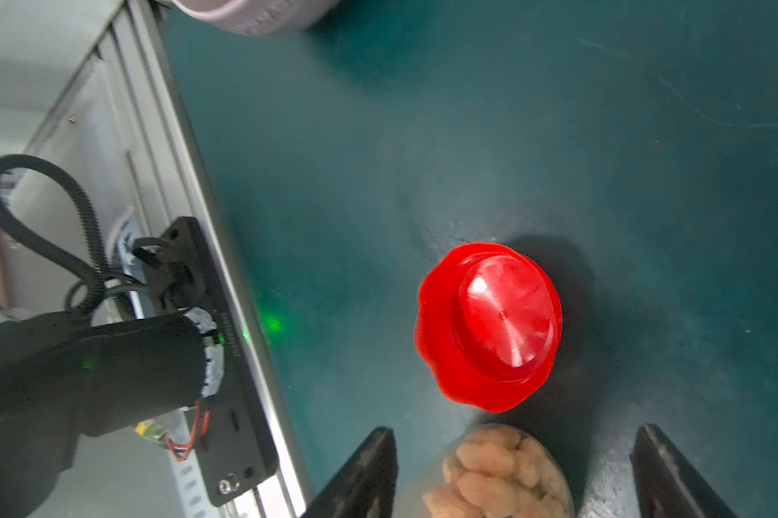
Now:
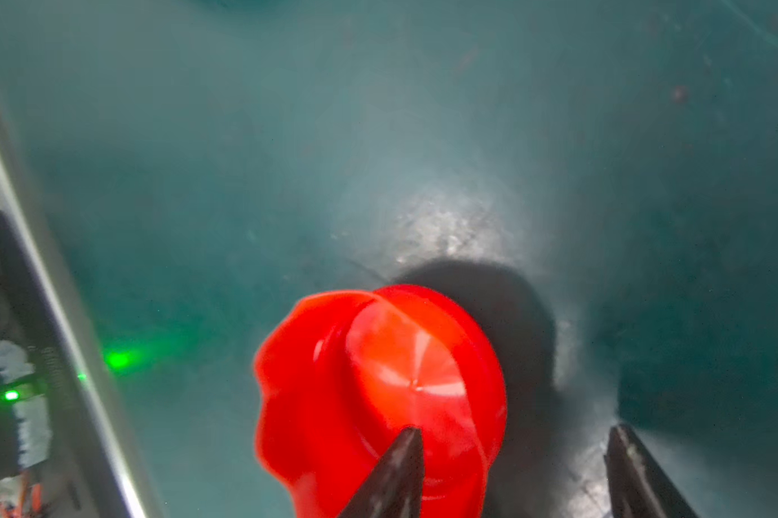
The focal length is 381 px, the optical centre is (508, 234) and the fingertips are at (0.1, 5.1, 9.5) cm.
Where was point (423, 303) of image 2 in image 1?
[518, 255]
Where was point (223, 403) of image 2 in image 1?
[360, 341]
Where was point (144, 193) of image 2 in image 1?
[311, 202]
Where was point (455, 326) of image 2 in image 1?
[535, 269]
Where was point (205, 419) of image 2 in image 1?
[344, 354]
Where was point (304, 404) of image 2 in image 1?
[440, 317]
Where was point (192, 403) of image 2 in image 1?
[335, 343]
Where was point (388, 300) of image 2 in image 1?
[497, 251]
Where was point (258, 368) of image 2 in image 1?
[419, 291]
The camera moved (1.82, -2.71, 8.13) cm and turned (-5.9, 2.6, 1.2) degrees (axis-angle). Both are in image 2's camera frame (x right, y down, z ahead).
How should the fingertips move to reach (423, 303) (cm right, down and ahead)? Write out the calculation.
Match in image 1: (518, 255)
Lens distortion: small
With the camera's turn undone = (518, 255) rotated by (5.9, -2.6, -1.2) degrees = (501, 216)
Shift in y = 216 − 303 = -87 px
Pixels from centre = 216 − 234 = -18 px
Depth = (focal length × move down − pixels from centre × move ahead) / shift = (381 × (-2.71) − (-18) × 8.13) / (-87) = (-1032.51 − (-146.34)) / (-87) = -886.17 / (-87) = 10.2 cm
Right of the camera = (x − centre x) × depth / focal length = (423 − 508) × 10.2 / 381 = -2.3 cm
Down from the camera = (y − centre y) × depth / focal length = (303 − 234) × 10.2 / 381 = 1.8 cm
From the fingertips = (right, down, depth) − fingertips = (-2.3, 1.8, 10.2) − (0.1, 5.1, 9.5) = (-2.4, -3.3, 0.7) cm
Between the fingers? no
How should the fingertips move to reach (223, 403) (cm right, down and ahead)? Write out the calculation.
Match in image 1: (360, 341)
Lens distortion: small
With the camera's turn undone = (360, 341) rotated by (5.9, -2.6, -1.2) degrees = (345, 304)
Shift in x = 345 − 223 = 122 px
Pixels from centre = 345 − 508 = -163 px
Depth = (focal length × move right − pixels from centre × move ahead) / shift = (381 × 1.82 − (-163) × 8.13) / 122 = (693.42 − (-1325.19)) / 122 = 2018.61 / 122 = 16.5 cm
Right of the camera ≈ -12.4 cm
Down from the camera ≈ 6.9 cm
From the fingertips = (right, down, depth) − fingertips = (-12.4, 6.9, 16.5) − (0.1, 5.1, 9.5) = (-12.5, 1.8, 7.0) cm
Between the fingers? no
